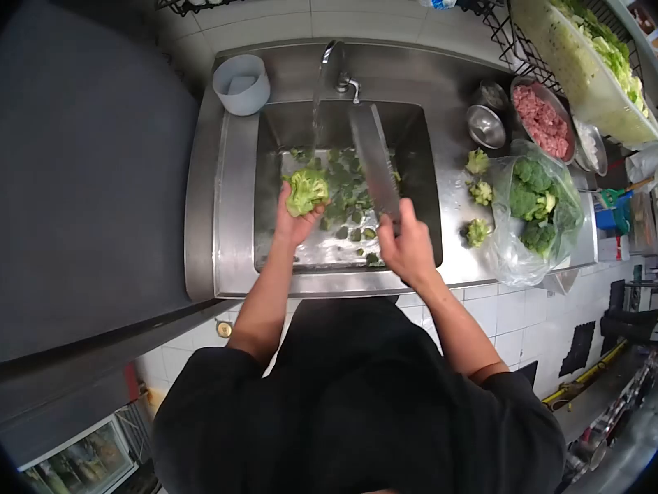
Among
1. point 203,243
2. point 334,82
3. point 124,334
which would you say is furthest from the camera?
point 334,82

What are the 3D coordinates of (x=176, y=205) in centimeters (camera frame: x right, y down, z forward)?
(-33.4, -8.9, 47.4)

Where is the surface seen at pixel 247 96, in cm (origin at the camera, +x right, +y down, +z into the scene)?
(-23.1, -42.3, 59.7)

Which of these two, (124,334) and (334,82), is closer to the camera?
(124,334)

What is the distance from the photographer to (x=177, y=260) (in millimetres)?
475

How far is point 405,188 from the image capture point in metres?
1.009

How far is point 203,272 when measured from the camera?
58.2 centimetres

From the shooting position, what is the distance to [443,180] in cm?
66.1

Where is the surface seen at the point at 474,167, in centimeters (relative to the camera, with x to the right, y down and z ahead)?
(42.0, -22.6, 61.4)

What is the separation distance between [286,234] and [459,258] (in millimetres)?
507

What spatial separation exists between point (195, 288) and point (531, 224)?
0.945m

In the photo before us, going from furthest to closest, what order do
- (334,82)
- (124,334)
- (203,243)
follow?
1. (334,82)
2. (203,243)
3. (124,334)

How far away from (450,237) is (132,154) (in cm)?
85.9

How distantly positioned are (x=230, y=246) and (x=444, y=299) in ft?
1.740

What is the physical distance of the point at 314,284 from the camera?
0.653 meters

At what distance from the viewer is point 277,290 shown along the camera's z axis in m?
0.481

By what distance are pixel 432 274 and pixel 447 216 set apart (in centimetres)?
36.0

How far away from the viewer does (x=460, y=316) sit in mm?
360

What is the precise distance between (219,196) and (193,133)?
197 millimetres

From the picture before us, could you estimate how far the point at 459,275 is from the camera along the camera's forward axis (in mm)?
688

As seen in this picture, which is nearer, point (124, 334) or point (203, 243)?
point (124, 334)

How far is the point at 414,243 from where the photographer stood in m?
0.343
